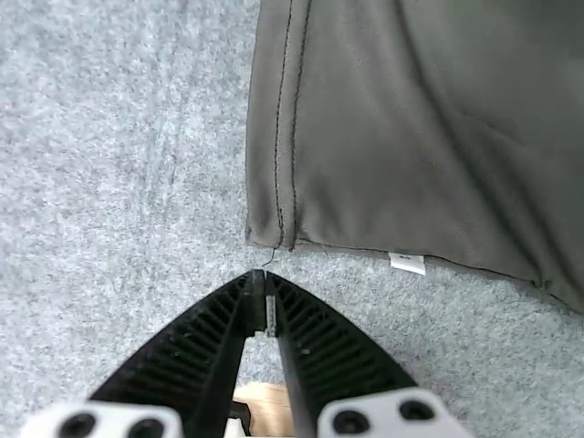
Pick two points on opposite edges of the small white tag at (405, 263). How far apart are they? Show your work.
Physical size: about 1.6 cm
Endpoints: (390, 262), (424, 265)
Apparent size = sqrt((424 - 390)^2 + (265 - 262)^2) = 34 px
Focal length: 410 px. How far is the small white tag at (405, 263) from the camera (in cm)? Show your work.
Distance = focal length * physical size / apparent size = 410 * 1.6 / 34 = 19.3 cm
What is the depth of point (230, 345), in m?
0.103
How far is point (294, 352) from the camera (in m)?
0.095
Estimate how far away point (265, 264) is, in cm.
19.1
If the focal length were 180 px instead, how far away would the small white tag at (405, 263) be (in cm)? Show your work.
Distance = focal length * physical size / apparent size = 180 * 1.6 / 34 = 8.5 cm
